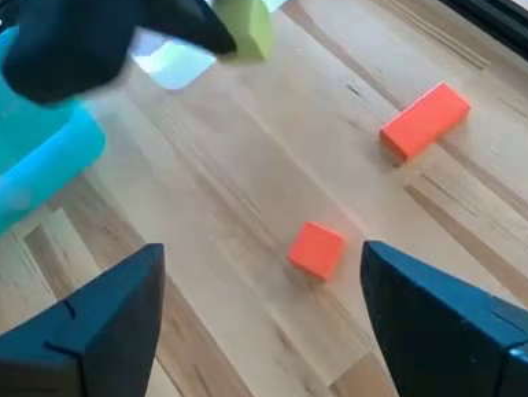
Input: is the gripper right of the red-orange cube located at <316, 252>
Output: Nope.
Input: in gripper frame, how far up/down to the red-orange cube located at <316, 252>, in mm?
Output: 95mm down.
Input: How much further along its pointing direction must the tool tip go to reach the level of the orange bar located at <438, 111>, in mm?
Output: Approx. 233mm.
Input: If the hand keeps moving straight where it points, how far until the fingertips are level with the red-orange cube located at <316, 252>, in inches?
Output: Approx. 6.8in.
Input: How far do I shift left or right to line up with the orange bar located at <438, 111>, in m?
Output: 0.149m right.
